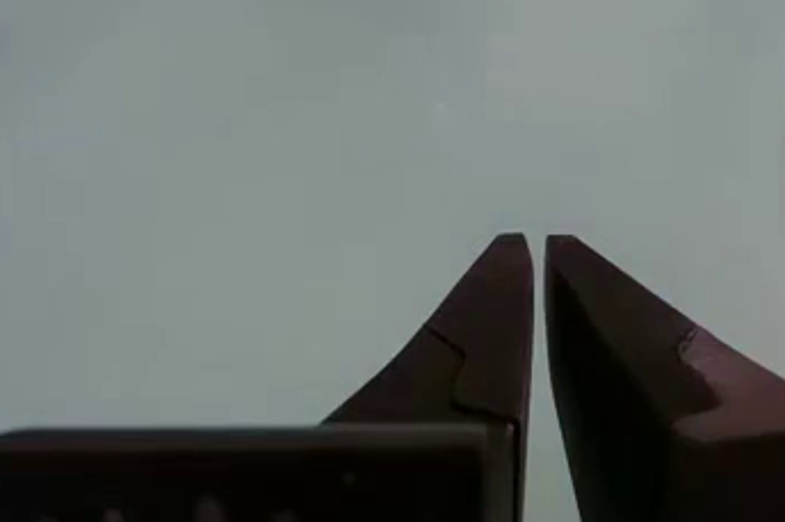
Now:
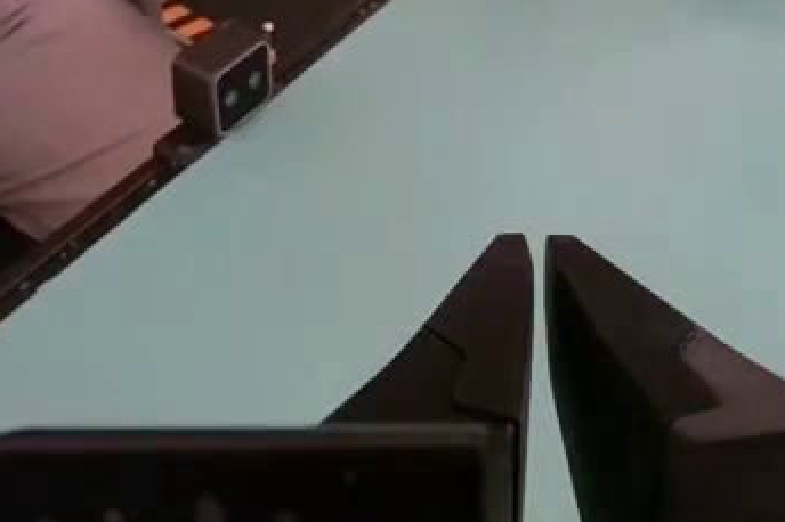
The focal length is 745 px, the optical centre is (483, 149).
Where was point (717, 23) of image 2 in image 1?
out of view
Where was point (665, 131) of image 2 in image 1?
[472, 11]
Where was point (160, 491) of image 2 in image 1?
on the gripper
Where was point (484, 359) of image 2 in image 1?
on the gripper
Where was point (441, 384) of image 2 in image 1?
on the gripper
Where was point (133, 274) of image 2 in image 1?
out of view
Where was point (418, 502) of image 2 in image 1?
on the gripper
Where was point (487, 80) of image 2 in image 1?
out of view
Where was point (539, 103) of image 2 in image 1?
out of view
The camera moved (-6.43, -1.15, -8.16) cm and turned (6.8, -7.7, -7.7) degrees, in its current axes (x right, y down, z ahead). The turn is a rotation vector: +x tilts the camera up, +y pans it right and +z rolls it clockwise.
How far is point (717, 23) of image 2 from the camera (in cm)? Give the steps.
Same point in image 1: out of view, so can't triangulate
Depth by eye ≈ 58.9 cm
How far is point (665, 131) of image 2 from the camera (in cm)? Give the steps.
Same point in image 1: (472, 11)
Lens distortion: small
With the camera's turn undone = (472, 11) rotated by (-6.8, 7.7, 7.7) degrees = (584, 106)
Disparity in x = 584 - 665 = -81 px
Pixels from centre = 584 - 483 = 101 px
Depth = (focal length * move right - pixels from centre * move ahead) / disparity = (745 * (-6.43) - 101 * (-8.16)) / (-81) = (-4790.35 - (-824.16)) / (-81) = -3966.19 / (-81) = 49.0 cm
